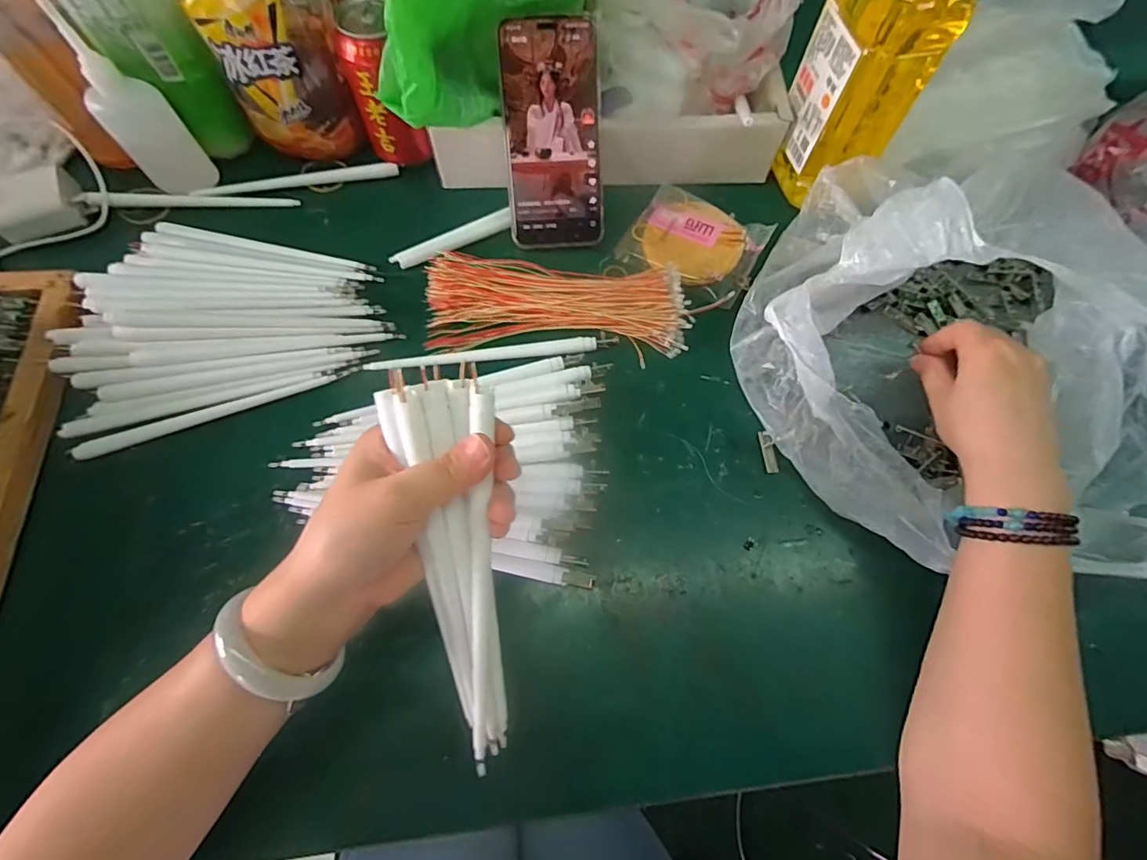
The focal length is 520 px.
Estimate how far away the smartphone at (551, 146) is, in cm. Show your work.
Edges: (543, 17), (558, 248)
Actual size across the line of sight ≈ 18.6 cm
Apparent size = sqrt((558 - 543)^2 + (248 - 17)^2) = 231 px
Depth = focal length * actual size / apparent size = 520 * 18.6 / 231 = 41.9 cm
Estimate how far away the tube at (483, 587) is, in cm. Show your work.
Edges: (478, 383), (483, 774)
Actual size across the line of sight ≈ 18.8 cm
Apparent size = sqrt((483 - 478)^2 + (774 - 383)^2) = 391 px
Depth = focal length * actual size / apparent size = 520 * 18.8 / 391 = 25.0 cm
